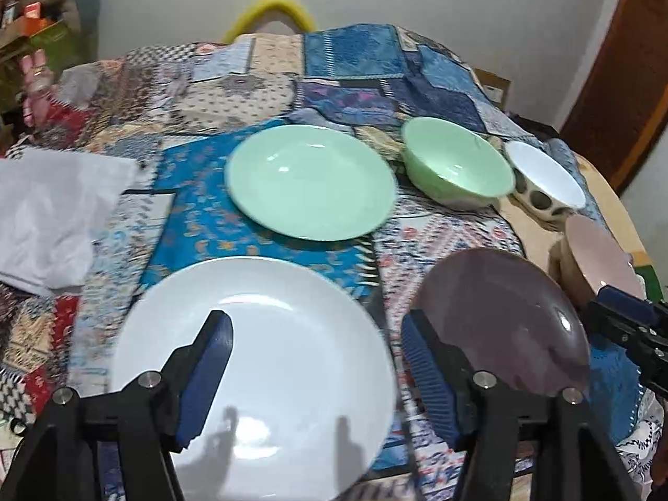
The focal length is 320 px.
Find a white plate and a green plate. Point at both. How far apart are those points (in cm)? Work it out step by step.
White plate: pixel (301, 412), depth ≈ 19.5 cm
Green plate: pixel (310, 182), depth ≈ 35.2 cm
Offset in the image plane ≈ 17.8 cm
Depth offset = 35.2 − 19.5 = 15.7 cm
Total distance = √(offset in the image plane² + depth offset²) = √(17.8² + 15.7²) = 23.7 cm
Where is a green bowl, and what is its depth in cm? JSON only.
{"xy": [449, 164], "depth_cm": 39.2}
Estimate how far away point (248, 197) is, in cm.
30.9
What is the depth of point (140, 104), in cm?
72.7
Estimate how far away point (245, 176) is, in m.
0.330
